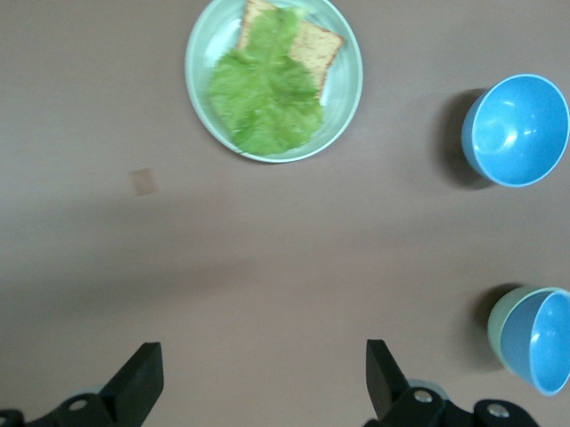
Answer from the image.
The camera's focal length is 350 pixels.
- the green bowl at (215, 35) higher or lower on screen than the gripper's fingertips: higher
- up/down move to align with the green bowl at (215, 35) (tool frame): up: 25 cm
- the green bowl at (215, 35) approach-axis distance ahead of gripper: 24 cm
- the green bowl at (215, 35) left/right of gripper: left
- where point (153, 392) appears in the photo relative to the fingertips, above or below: below
